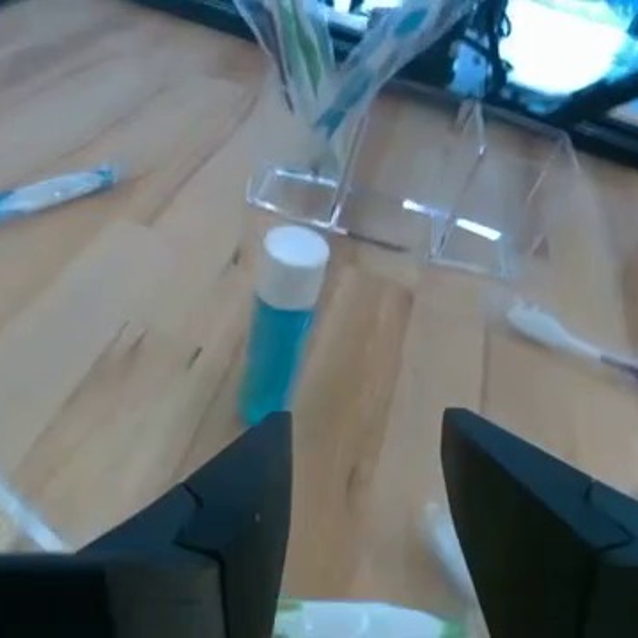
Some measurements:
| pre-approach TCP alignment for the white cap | Left 1.9 cm / up 1.3 cm. |
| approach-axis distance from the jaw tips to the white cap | 9.4 cm. |
